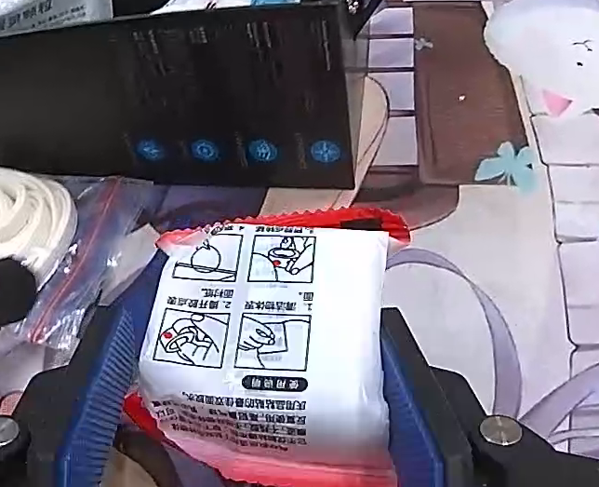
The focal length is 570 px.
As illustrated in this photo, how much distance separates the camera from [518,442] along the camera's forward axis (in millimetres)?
78

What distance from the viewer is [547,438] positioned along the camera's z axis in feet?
0.454

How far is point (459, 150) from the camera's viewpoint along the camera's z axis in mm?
210

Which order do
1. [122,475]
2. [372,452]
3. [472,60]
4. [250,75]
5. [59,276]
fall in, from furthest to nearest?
[472,60], [59,276], [250,75], [122,475], [372,452]

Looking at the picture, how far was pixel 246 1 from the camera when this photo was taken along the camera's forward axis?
6.32 inches

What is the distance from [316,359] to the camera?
107 mm

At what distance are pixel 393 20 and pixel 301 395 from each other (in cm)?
22.7

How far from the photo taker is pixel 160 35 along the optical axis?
0.162 metres

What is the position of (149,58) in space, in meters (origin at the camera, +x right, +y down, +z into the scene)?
(-0.047, -0.058, 0.169)

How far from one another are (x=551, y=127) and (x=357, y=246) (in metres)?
0.134

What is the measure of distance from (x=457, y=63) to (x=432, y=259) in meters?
0.111

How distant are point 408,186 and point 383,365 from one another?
0.107 metres

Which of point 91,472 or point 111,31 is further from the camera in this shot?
point 111,31

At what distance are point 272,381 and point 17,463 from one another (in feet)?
0.162

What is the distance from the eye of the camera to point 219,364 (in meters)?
0.109

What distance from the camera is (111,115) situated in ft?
0.627

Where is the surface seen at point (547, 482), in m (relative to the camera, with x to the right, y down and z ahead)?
(0.035, 0.034, 0.069)

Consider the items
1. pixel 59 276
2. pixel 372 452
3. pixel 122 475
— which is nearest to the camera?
pixel 372 452

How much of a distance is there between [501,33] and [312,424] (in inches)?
8.99

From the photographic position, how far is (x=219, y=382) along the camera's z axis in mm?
106

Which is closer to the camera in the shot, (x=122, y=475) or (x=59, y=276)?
(x=122, y=475)

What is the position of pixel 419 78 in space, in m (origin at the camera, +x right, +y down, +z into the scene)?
(0.054, -0.071, 0.241)
